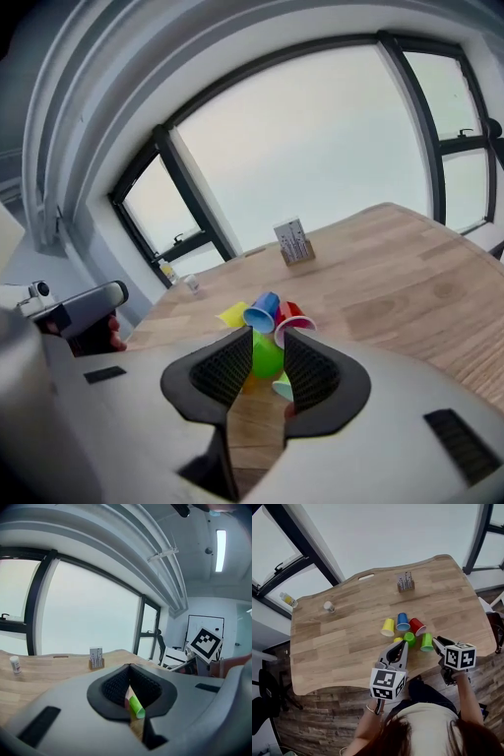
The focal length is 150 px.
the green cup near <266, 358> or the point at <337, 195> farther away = The point at <337, 195>.
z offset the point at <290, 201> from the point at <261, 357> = 72.7 cm.
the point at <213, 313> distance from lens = 46.6 cm.
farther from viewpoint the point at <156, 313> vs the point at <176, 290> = The point at <176, 290>.
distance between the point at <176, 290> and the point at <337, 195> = 117.1 cm.
